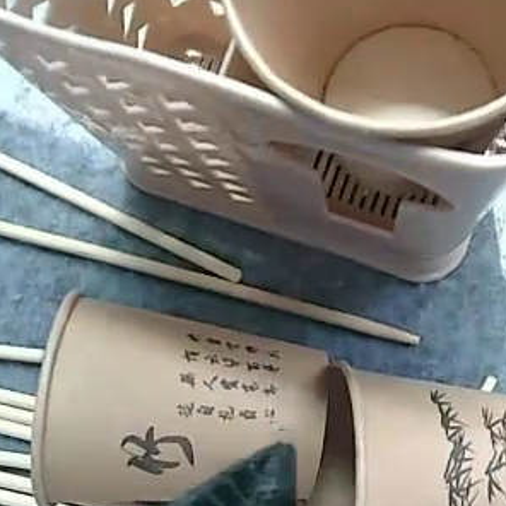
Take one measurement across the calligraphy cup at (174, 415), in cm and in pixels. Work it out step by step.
Physical size ≈ 8.6 cm
Edges: (38, 396), (323, 437)
Size in the image = √((323 − 38)² + (437 − 396)²) = 288 px
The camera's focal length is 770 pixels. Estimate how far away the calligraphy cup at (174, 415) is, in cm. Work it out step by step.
Distance = focal length × physical size / size in the image = 770 × 8.6 / 288 = 23.0 cm
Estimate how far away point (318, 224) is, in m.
0.27
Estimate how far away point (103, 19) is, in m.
0.25
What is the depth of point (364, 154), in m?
0.16
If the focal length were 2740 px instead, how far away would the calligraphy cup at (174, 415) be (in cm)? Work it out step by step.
Distance = focal length × physical size / size in the image = 2740 × 8.6 / 288 = 81.8 cm
